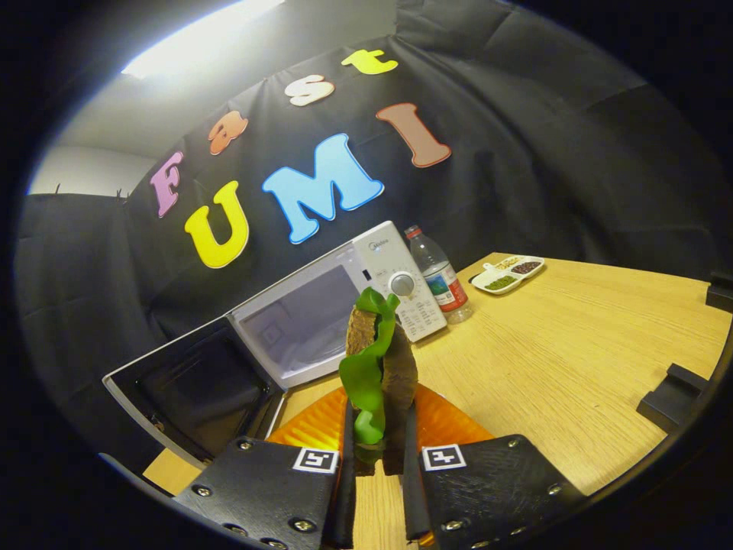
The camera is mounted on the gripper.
Prompt: Depth of the wooden table located at (572, 367) from the viewer? Tell me briefly.
Response: Estimated at 195 millimeters.

Prompt: How much distance separates the camera from pixel (452, 355)? Tell me briefly.
Response: Its depth is about 361 millimeters.

Prompt: Distance of the white divided dish located at (507, 275) from camera < 200 millimeters?
Response: no

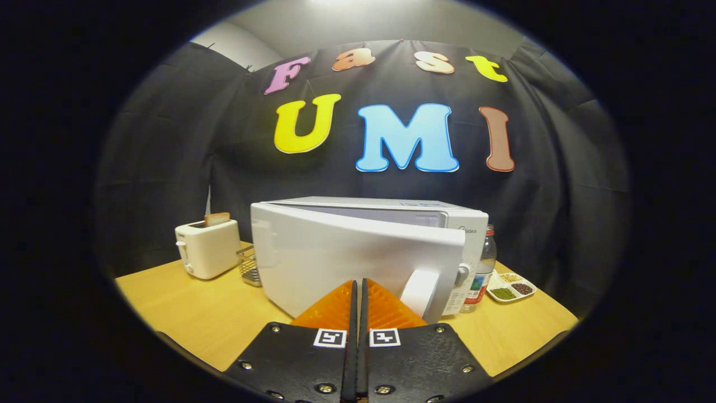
Prompt: Depth of the plastic bottle located at (482, 268) from the viewer? Tell me briefly.
Response: Estimated at 264 millimeters.

Prompt: How much distance separates the camera from the white microwave located at (447, 215)? Tell me briefly.
Response: Its depth is about 240 millimeters.

Prompt: Distance of pixel (365, 80) from camera < 1000 millimeters?
Response: yes

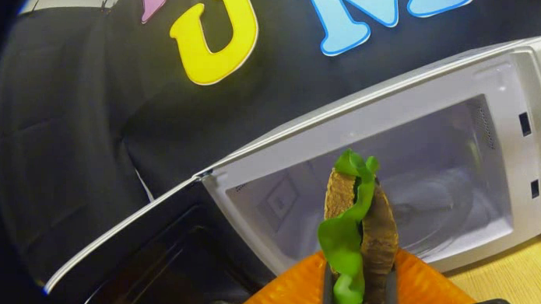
Prompt: Depth of the orange ribbed mat located at (423, 289) from the viewer? Tell me briefly.
Response: Estimated at 75 millimeters.

Prompt: How much distance separates the camera from pixel (491, 85)? Tell me briefly.
Response: Its depth is about 130 millimeters.

Prompt: Distance of pixel (358, 69) from camera < 1100 millimeters?
Response: yes

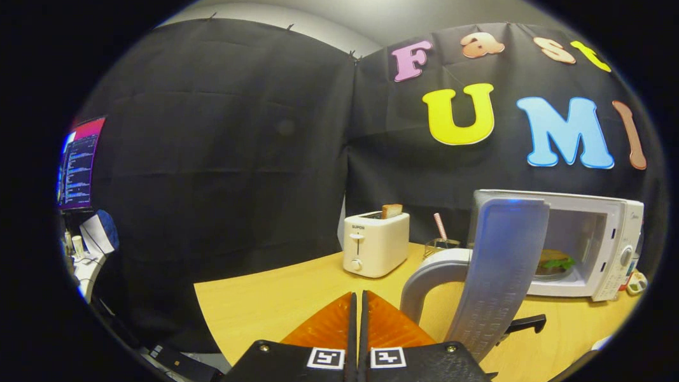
Prompt: Depth of pixel (363, 163) from the viewer? Tell me briefly.
Response: Estimated at 1027 millimeters.

Prompt: How much distance separates the camera from the white toaster located at (375, 242)? Tell me briefly.
Response: Its depth is about 455 millimeters.

Prompt: Distance of pixel (345, 246) from camera < 280 millimeters?
Response: no

